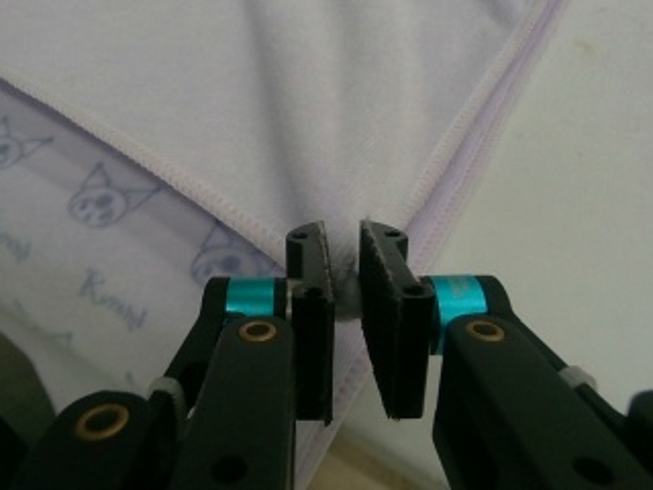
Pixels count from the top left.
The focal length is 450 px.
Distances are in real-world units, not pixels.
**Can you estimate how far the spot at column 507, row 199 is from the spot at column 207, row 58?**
about 5.2 inches

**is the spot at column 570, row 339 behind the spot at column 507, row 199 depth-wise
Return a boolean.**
false

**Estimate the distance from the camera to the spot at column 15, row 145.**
about 6.4 inches

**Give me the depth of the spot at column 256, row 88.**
about 6.8 inches

